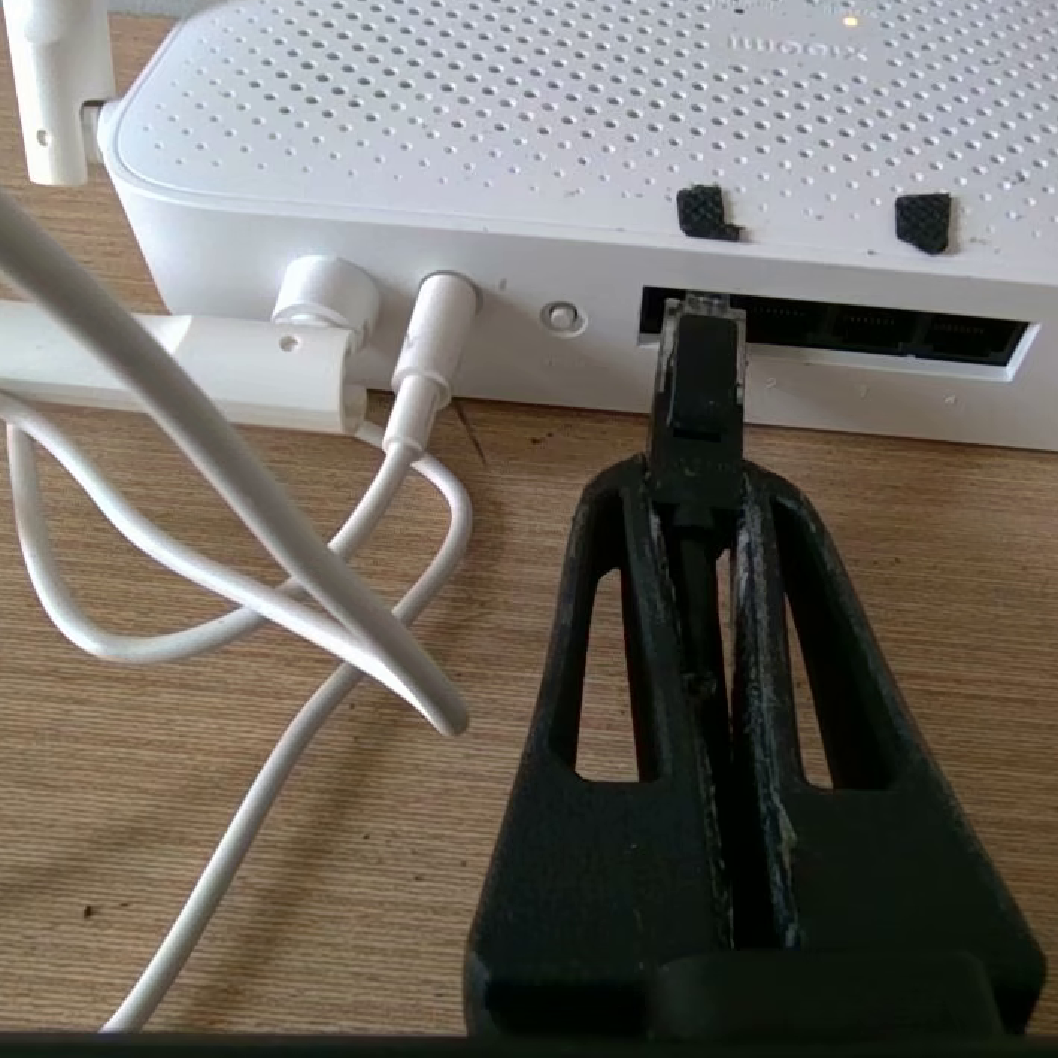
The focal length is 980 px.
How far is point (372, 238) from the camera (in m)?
0.128
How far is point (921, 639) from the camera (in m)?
0.129
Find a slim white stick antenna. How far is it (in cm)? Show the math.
Position in the image: (61, 78)
Opposite edges: (15, 87), (113, 75)
Span in the image = sqrt((113 - 15)^2 + (87 - 75)^2) = 99 px
Physical span ≈ 1.4 cm
Distance from the camera = focal length * physical span / span in the image = 980 * 1.4 / 99 = 13.9 cm
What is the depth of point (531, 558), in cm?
13.6
